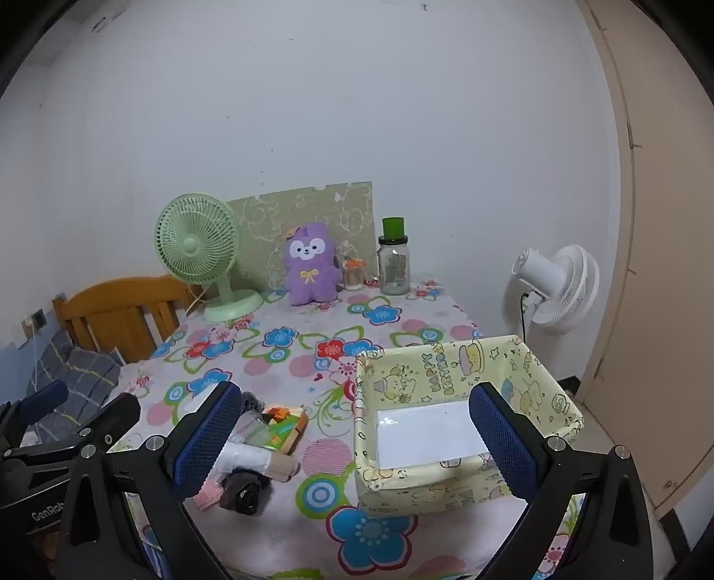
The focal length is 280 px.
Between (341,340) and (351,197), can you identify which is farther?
(351,197)

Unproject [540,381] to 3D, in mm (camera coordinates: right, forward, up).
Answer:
(187, 225, -76)

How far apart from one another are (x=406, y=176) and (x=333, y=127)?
24.2cm

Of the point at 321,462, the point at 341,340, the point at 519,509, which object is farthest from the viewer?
the point at 341,340

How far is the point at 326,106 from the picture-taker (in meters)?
0.599

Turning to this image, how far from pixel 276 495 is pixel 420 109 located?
879mm

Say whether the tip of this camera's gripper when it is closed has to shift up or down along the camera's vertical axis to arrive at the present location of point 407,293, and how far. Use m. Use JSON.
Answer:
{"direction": "up", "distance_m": 0.067}

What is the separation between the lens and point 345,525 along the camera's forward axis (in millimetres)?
197

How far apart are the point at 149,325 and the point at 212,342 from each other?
20.94 inches

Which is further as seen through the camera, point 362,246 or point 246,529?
point 362,246

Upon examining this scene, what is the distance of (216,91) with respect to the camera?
1.771ft

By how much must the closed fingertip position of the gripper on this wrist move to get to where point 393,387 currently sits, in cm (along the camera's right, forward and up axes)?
(4.4, 17.5, -5.6)

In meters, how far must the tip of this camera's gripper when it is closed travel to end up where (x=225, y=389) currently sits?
0.062

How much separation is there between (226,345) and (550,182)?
106.8cm

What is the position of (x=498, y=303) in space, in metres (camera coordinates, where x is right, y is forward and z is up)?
(0.493, 0.856, 0.010)

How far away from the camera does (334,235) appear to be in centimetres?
75.0

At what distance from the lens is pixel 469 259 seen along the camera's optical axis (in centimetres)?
79.2

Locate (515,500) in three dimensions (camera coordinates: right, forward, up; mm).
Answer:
(159, 186, -193)

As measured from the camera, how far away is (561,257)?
0.647 metres

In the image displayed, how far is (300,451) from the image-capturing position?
0.286 m

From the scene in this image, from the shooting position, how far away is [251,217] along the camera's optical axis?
71.3cm

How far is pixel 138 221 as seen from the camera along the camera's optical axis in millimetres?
672

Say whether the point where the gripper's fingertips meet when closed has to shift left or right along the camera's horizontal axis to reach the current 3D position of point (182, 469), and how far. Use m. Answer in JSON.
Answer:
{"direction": "left", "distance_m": 0.050}

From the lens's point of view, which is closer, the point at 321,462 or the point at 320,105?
the point at 321,462

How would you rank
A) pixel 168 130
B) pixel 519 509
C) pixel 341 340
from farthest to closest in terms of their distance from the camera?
1. pixel 168 130
2. pixel 341 340
3. pixel 519 509

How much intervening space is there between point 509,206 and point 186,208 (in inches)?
34.83

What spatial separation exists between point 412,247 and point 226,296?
21.07 inches
